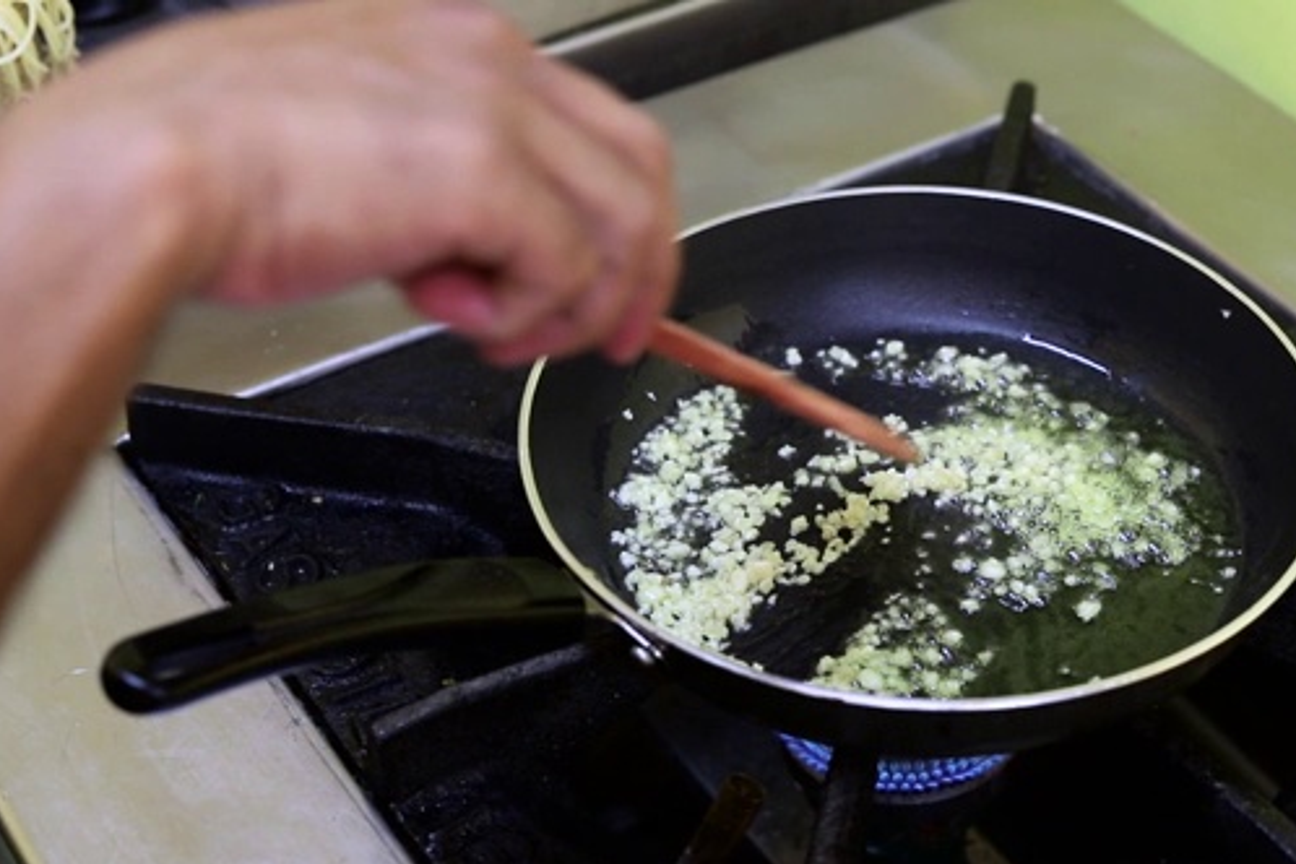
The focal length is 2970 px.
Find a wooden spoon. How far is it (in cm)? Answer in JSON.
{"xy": [776, 389], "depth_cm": 90.1}
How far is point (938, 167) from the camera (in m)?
1.18
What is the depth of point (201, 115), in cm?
72.6
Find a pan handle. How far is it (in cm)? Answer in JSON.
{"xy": [342, 625], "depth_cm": 84.2}
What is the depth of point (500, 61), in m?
0.77
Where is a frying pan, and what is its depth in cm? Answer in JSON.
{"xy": [852, 303], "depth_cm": 111.8}
